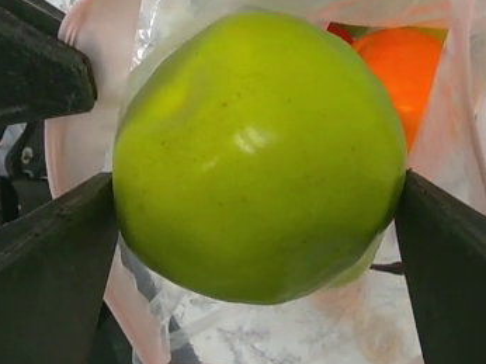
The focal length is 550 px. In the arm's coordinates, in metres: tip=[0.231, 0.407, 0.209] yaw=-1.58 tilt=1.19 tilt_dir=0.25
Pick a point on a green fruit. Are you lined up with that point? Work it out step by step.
Green fruit: at (259, 153)
Going straight down, the gripper lands at: (256, 185)
Gap right in the picture ≈ 0.022 m
Gap up in the picture ≈ 0.001 m
Picture right, in the arm's axes = (cos(yaw), sin(yaw)) = (cos(-1.58), sin(-1.58)) = (-0.009, -1.000)
Picture up, in the arm's axes = (-sin(yaw), cos(yaw)) = (1.000, -0.009)
Move = gap right * picture right + gap up * picture up = 0.022 * (-0.009, -1.000) + 0.001 * (1.000, -0.009) = (0.001, -0.022) m
Goal = tip + move = (0.231, 0.407) + (0.001, -0.022) = (0.232, 0.385) m
Distance to move = sqrt(0.001^2 + (-0.022)^2) = 0.022 m
Lined up (within 0.02 m)? 0.022 >= 0.02, so no
